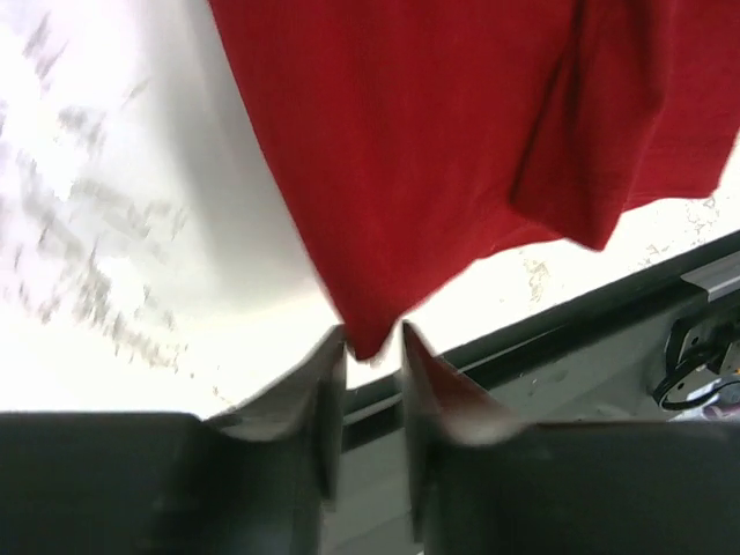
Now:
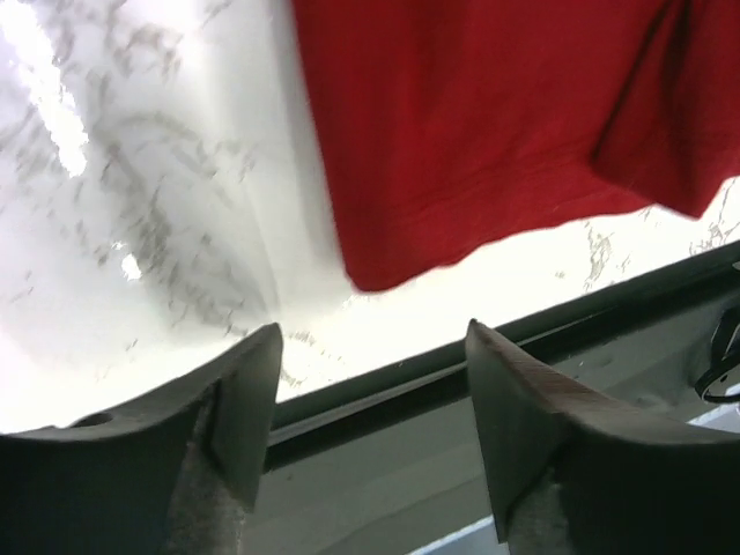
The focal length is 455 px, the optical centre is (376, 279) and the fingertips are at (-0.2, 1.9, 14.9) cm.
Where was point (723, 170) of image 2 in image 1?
[617, 206]
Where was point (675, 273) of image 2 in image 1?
[622, 289]
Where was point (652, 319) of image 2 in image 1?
[603, 334]
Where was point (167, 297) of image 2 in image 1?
[112, 346]
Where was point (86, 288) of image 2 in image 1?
[31, 342]
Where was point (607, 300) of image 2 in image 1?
[556, 318]
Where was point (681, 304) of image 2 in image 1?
[632, 317]
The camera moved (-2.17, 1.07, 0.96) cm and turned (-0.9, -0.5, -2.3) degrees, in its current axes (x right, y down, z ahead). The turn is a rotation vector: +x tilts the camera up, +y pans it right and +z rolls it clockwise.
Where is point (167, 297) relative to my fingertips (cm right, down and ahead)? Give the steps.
Match in image 1: (112, 346)
Lens distortion: small
Corrected for the turn = (112, 346) rotated by (0.9, 0.5, 2.3) degrees = (115, 328)
Shift in x = 115 - 167 = -52 px
Pixels from centre = 115 - 376 = -261 px
Depth = (focal length * move right - pixels from centre * move ahead) / shift = (455 * (-2.17) - (-261) * 0.96) / (-52) = (-987.35 - (-250.56)) / (-52) = -736.79 / (-52) = 14.2 cm
Right of the camera = (x - centre x) * depth / focal length = (167 - 376) * 14.2 / 455 = -6.5 cm
Down from the camera = (y - centre y) * depth / focal length = (297 - 279) * 14.2 / 455 = 0.6 cm
Offset = (right, down, depth) - fingertips = (-6.5, 0.6, 14.2) - (-0.2, 1.9, 14.9) = (-6.3, -1.3, -0.7) cm
Is that point where the fingertips would close? no
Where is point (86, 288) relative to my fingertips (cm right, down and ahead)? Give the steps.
Match in image 1: (31, 342)
Lens distortion: small
Corrected for the turn = (31, 342) rotated by (0.9, 0.5, 2.3) degrees = (36, 321)
Shift in x = 36 - 86 = -50 px
Pixels from centre = 36 - 376 = -340 px
Depth = (focal length * move right - pixels from centre * move ahead) / shift = (455 * (-2.17) - (-340) * 0.96) / (-50) = (-987.35 - (-326.4)) / (-50) = -660.95 / (-50) = 13.2 cm
Right of the camera = (x - centre x) * depth / focal length = (86 - 376) * 13.2 / 455 = -8.4 cm
Down from the camera = (y - centre y) * depth / focal length = (288 - 279) * 13.2 / 455 = 0.3 cm
Offset = (right, down, depth) - fingertips = (-8.4, 0.3, 13.2) - (-0.2, 1.9, 14.9) = (-8.2, -1.6, -1.7) cm
Is that point where the fingertips would close? no
